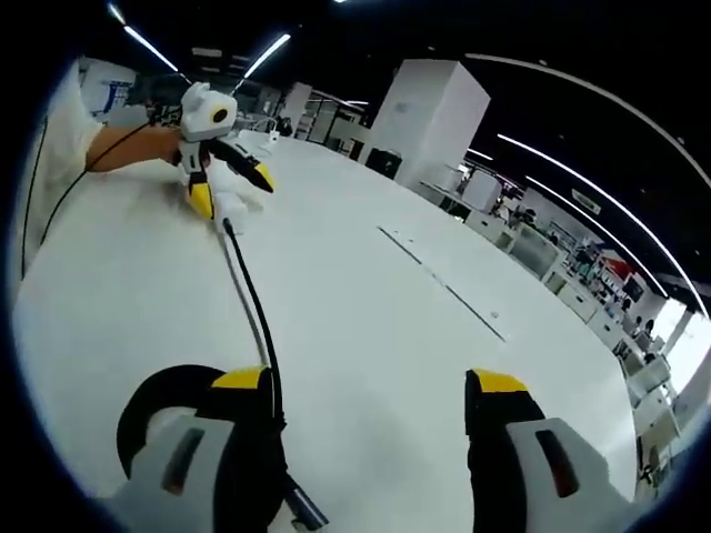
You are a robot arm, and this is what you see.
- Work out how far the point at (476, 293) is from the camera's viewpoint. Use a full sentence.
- Relative to the camera, the point at (476, 293) sits at a depth of 352mm.
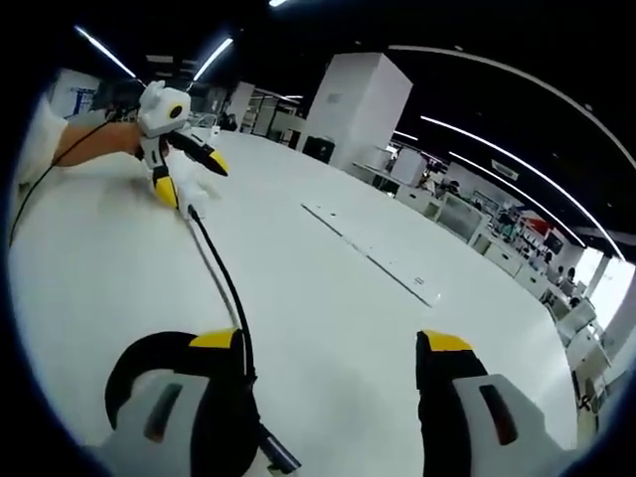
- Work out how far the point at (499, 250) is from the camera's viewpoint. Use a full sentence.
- Relative to the camera, the point at (499, 250) sits at a depth of 1522mm.
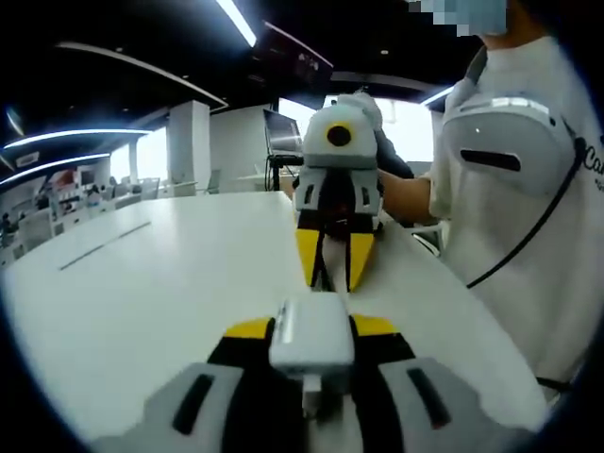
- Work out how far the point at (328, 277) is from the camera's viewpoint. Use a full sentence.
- Relative to the camera, the point at (328, 277) sits at a depth of 178mm.
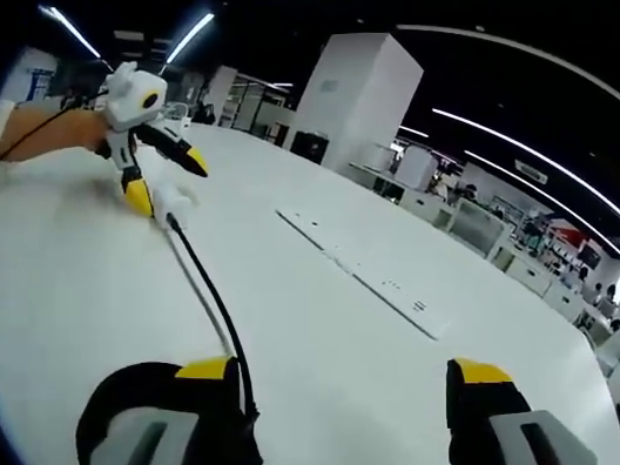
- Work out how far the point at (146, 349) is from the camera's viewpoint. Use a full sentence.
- Relative to the camera, the point at (146, 349) sits at a depth of 115mm.
